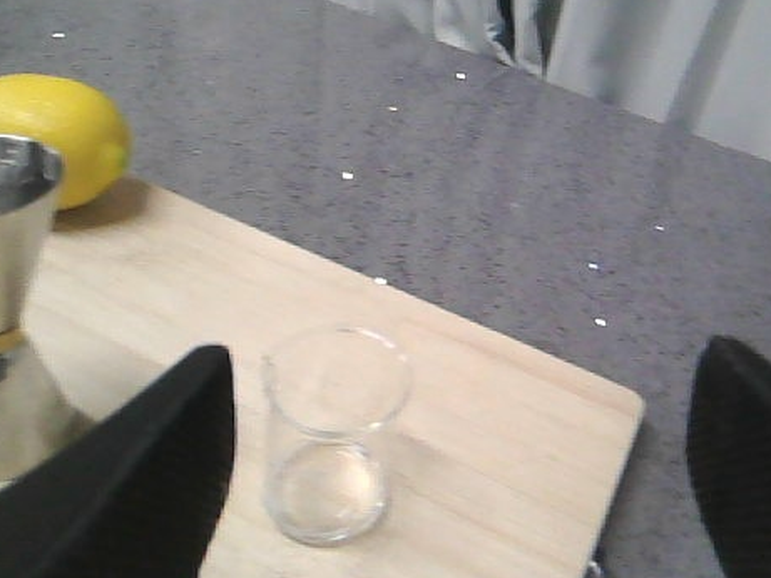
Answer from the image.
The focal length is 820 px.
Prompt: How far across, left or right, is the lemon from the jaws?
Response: left: 18.5 centimeters

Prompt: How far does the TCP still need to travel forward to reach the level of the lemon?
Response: approximately 26.9 centimeters

